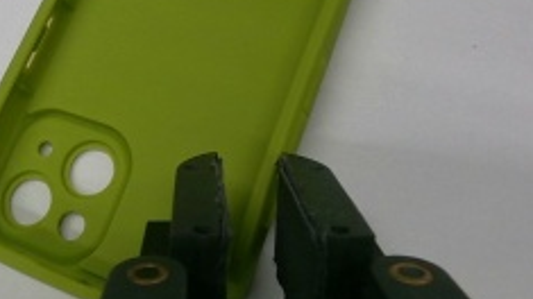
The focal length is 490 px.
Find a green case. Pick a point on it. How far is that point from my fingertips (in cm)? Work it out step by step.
Where the fingertips would meet: pixel (244, 203), depth ≈ 11.2 cm
Green case: pixel (168, 69), depth ≈ 13.1 cm
Ahead = object depth − fingertip depth = 13.1 − 11.2 = 1.9 cm
Right of the fingertips ≈ -1.8 cm
Down from the fingertips ≈ -3.4 cm
Distance = √(ahead² + right² + down²) = √(1.9² + (-1.8)² + (-3.4)²) = 4.3 cm
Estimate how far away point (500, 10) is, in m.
0.120
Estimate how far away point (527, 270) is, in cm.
10.4
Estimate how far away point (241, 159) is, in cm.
12.1
